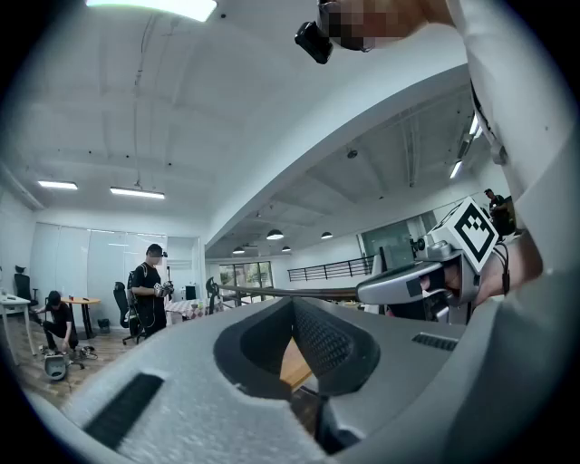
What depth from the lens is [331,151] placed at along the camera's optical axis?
3.850 feet

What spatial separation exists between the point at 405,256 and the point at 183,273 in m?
8.818

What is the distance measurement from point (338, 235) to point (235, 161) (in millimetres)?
5686

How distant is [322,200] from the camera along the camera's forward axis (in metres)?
5.432

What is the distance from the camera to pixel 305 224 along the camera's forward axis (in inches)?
285.42

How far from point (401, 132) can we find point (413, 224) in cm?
471.3

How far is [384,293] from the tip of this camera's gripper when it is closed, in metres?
0.103

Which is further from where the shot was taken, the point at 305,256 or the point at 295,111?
the point at 305,256

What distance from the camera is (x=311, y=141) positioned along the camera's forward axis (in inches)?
43.99

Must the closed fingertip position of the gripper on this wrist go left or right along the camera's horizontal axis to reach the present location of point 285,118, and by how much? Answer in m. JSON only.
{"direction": "left", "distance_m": 0.087}

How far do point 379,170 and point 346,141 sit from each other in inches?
149.54

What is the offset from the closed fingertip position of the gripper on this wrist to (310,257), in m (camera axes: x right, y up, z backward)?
(1.051, -1.394, -7.391)

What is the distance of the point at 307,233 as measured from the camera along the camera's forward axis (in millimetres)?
7531

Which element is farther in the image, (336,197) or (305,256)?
(305,256)

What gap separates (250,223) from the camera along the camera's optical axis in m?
6.088

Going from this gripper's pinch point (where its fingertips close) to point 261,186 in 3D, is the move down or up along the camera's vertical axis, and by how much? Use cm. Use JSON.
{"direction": "up", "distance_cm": 62.1}

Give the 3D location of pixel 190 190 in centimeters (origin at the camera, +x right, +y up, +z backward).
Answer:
(-286.4, 117.4, -331.6)

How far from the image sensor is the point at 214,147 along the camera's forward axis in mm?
2369

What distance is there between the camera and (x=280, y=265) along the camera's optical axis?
306.69 inches

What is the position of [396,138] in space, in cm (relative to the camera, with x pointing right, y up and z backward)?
(258.1, 230.7, -248.6)

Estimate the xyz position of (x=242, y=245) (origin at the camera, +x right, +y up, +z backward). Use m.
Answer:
(-2.588, -0.704, -7.005)

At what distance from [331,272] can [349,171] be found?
508.1cm

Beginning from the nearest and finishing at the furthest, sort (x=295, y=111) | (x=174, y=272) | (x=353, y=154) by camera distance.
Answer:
(x=295, y=111) → (x=353, y=154) → (x=174, y=272)

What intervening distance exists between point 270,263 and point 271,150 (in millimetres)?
6725

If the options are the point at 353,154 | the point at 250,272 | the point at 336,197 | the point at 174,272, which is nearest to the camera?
the point at 353,154

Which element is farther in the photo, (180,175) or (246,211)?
(180,175)

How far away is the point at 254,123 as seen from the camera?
2.013 meters
